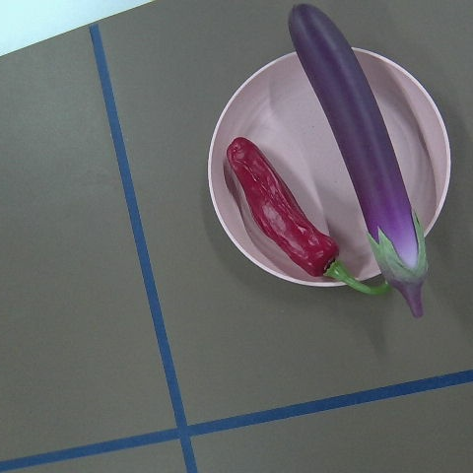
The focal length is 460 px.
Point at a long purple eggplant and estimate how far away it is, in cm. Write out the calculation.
Location: (327, 58)
Endpoints: (346, 165), (392, 147)
Apparent size = √((392 - 346)² + (165 - 147)²) = 49 px
Physical size ≈ 3.6 cm
Depth = focal length × physical size / apparent size = 460 × 3.6 / 49 = 33.8 cm
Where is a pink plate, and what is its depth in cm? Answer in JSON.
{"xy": [275, 110], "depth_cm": 40.9}
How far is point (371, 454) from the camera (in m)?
0.39
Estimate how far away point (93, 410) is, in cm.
43.9
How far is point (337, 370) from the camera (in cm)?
40.0
